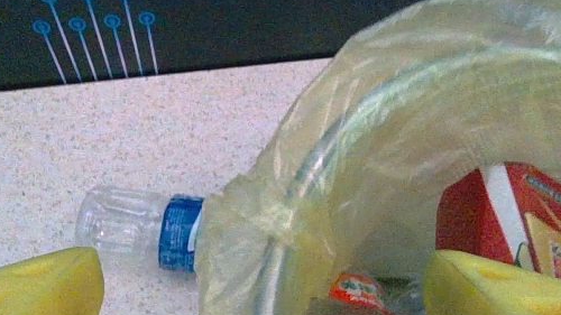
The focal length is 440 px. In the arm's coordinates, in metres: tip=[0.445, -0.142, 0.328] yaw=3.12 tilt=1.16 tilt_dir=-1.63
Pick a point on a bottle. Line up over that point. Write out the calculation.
Bottle: pixel (149, 227)
Spot straight below the gripper: (253, 307)
Offset right in the image ~ -0.076 m
Offset up in the image ~ 0.122 m
Image right, in the arm's axes = (cos(yaw), sin(yaw)) = (cos(3.12), sin(3.12)) = (-1.000, 0.022)
Image up, in the arm's axes = (-sin(yaw), cos(yaw)) = (-0.022, -1.000)
Move = offset right * image right + offset up * image up = -0.076 * (-1.000, 0.022) + 0.122 * (-0.022, -1.000) = (0.073, -0.124) m
New position = tip + move = (0.445, -0.142) + (0.073, -0.124) = (0.518, -0.266) m
Distance to move = sqrt(0.073**2 + (-0.124)**2) = 0.144 m
Lined up to begin with (within 0.02 m)? 0.144 >= 0.02, so no
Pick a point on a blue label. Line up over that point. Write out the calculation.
Blue label: pixel (182, 215)
Spot straight below the gripper: (253, 307)
Offset right in the image ~ -0.049 m
Offset up in the image ~ 0.131 m
Image right, in the arm's axes = (cos(yaw), sin(yaw)) = (cos(3.12), sin(3.12)) = (-1.000, 0.022)
Image up, in the arm's axes = (-sin(yaw), cos(yaw)) = (-0.022, -1.000)
Move = offset right * image right + offset up * image up = -0.049 * (-1.000, 0.022) + 0.131 * (-0.022, -1.000) = (0.046, -0.132) m
New position = tip + move = (0.445, -0.142) + (0.046, -0.132) = (0.491, -0.274) m
Distance to move = sqrt(0.046**2 + (-0.132)**2) = 0.140 m
Lined up to begin with (within 0.02 m)? 0.140 >= 0.02, so no
